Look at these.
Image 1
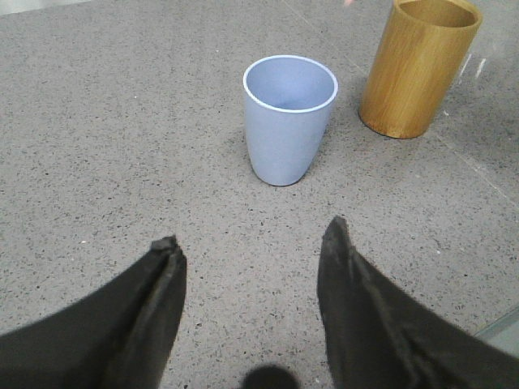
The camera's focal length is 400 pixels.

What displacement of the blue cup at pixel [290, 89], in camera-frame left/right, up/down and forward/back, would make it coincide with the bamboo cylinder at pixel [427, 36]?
right by 12.1 centimetres, then up by 4.4 centimetres, then back by 1.3 centimetres
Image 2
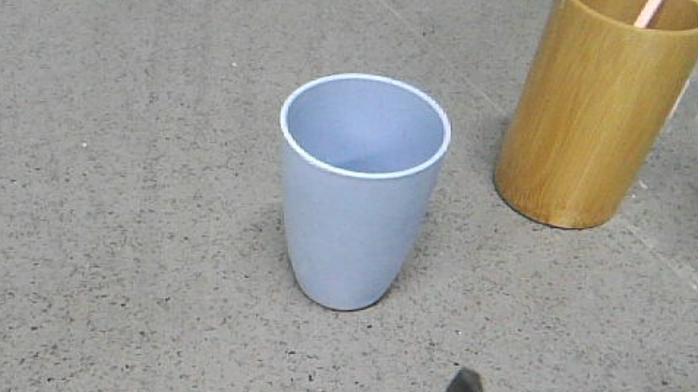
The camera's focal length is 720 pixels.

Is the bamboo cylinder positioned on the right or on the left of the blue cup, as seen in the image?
right
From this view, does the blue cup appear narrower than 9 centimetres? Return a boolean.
true
